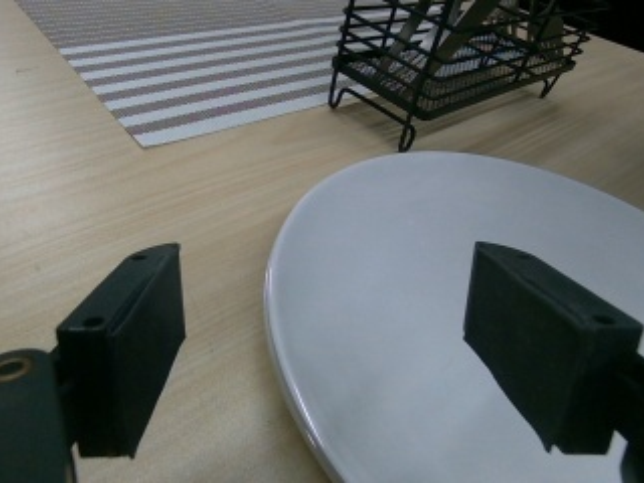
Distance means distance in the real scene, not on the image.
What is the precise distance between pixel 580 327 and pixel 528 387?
0.018 meters

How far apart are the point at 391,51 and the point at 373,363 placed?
206mm

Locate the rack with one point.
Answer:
(459, 53)

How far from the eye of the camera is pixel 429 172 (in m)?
0.225

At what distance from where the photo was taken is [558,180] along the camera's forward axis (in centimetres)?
23.2

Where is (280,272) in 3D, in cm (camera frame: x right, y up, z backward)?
(-1.5, -1.1, -15.3)

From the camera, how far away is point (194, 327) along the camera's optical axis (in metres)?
0.158

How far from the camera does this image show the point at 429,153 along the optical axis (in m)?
0.228

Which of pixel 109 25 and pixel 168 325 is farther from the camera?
pixel 109 25

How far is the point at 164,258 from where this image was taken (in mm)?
85

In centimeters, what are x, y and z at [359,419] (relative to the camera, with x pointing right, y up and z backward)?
(1.1, -5.6, -13.8)

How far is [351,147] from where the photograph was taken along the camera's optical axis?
0.881 feet

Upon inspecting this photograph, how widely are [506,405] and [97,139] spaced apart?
23.2 centimetres

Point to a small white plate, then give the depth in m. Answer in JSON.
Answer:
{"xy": [401, 294], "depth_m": 0.183}

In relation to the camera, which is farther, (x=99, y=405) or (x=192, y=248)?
(x=192, y=248)

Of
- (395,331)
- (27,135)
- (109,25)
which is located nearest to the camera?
(395,331)

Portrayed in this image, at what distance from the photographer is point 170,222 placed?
0.196m

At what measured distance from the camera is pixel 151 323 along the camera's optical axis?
0.077 metres
